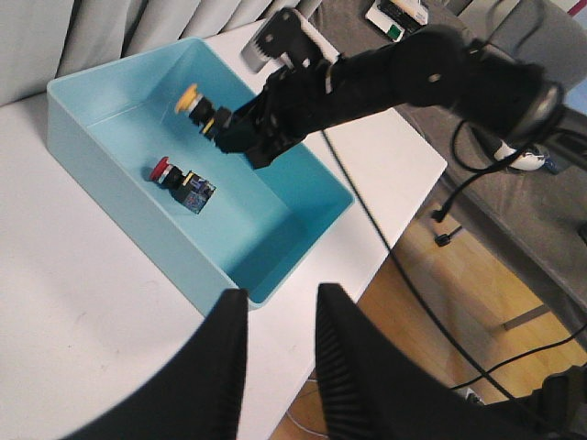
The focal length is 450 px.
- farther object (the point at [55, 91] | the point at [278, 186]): the point at [278, 186]
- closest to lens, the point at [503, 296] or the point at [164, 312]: the point at [164, 312]
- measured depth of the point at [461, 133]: 109.1 cm
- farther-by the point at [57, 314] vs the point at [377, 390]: 37.5 cm
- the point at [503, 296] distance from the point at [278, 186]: 180.0 cm
